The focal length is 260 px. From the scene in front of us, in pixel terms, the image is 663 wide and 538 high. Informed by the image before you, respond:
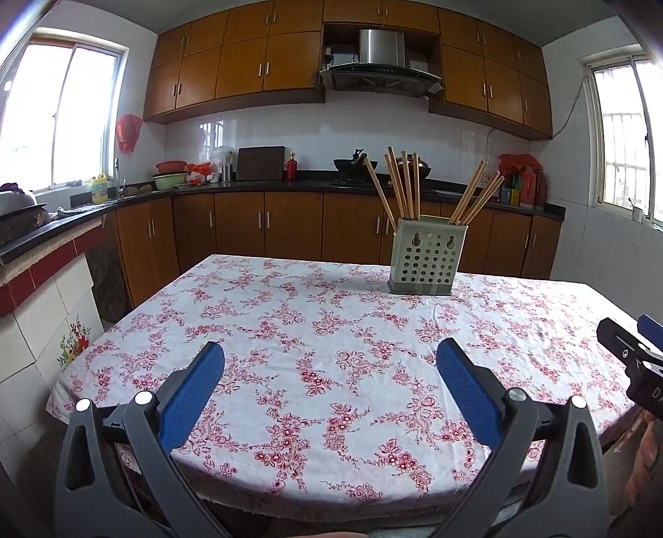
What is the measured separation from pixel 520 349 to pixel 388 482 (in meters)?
0.297

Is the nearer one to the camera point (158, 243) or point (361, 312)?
point (361, 312)

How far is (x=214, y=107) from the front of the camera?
5.705 feet

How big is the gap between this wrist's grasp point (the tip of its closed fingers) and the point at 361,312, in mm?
287

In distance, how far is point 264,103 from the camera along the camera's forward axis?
71.02 inches

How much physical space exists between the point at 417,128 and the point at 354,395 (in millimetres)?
2221

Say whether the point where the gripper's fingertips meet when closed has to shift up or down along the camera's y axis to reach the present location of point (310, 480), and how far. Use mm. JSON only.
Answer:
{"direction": "down", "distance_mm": 132}

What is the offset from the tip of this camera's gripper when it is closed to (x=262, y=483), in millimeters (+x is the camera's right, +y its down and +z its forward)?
(-54, 134, 12)

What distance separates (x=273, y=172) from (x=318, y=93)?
0.763 meters

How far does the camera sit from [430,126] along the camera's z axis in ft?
6.049

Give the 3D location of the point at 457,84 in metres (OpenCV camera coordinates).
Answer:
(0.953, -1.395, 1.375)

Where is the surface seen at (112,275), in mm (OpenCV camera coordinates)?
(-1390, 41, 1190)

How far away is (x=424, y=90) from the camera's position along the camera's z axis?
157.3 centimetres

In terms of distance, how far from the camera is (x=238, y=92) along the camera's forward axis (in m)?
1.512

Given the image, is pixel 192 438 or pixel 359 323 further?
pixel 359 323

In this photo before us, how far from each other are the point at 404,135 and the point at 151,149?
2.379 meters

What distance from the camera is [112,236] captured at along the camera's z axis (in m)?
1.132

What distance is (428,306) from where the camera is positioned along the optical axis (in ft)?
1.426

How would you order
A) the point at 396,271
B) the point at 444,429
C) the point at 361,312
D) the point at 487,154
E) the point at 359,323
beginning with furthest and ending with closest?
the point at 487,154 → the point at 396,271 → the point at 361,312 → the point at 359,323 → the point at 444,429

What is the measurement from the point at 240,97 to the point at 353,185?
1.161 m

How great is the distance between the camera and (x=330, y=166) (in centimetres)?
203.7

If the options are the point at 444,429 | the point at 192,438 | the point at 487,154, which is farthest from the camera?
the point at 487,154

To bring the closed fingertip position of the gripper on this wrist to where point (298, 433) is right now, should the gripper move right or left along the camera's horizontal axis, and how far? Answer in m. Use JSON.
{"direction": "left", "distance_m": 0.029}

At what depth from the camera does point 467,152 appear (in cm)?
188.3

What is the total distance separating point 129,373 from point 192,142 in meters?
2.528

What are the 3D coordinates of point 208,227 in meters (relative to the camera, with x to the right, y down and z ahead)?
(-0.887, -0.298, 1.686)

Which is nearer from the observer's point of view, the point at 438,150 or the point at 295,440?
the point at 295,440
